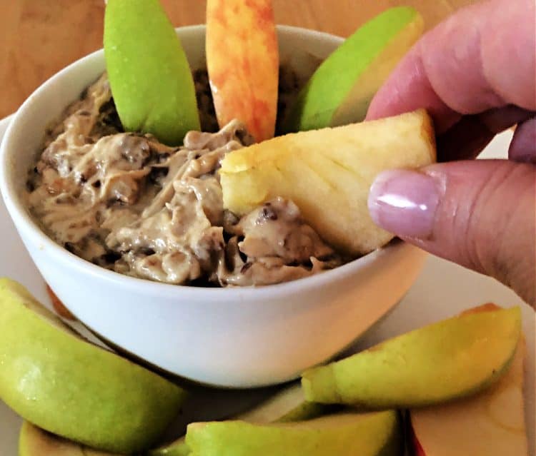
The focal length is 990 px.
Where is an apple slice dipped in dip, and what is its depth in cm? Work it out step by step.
Pixel: (329, 174)
Opposite edges: (224, 195), (434, 155)
Size in pixels = √((434 - 224)² + (195 - 155)²) = 214 px
Actual size ≈ 5.2 cm
Distance = focal length × actual size / size in pixels = 990 × 5.2 / 214 = 24.1 cm
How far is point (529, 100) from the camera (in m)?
0.229
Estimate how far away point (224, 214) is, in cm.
25.2
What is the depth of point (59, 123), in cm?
29.6
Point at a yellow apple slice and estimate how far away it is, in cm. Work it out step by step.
Pixel: (424, 363)
Opposite edges: (306, 395), (518, 337)
Size in pixels = √((518 - 306)² + (395 - 337)²) = 220 px
Actual size ≈ 5.7 cm
Distance = focal length × actual size / size in pixels = 990 × 5.7 / 220 = 25.6 cm
